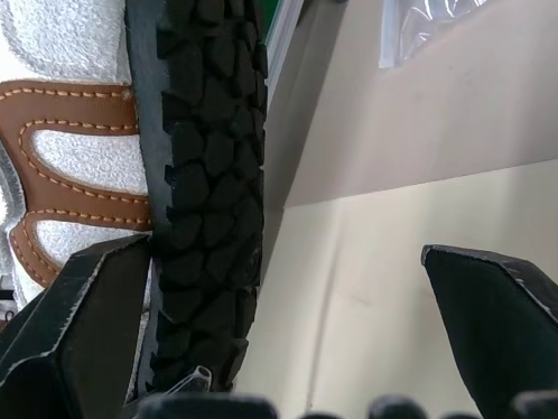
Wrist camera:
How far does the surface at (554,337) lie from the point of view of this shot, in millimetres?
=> 66
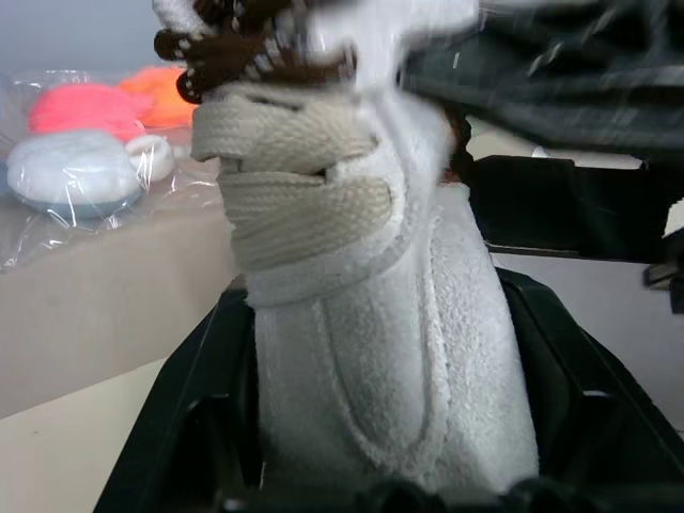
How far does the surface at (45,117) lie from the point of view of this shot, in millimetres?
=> 347
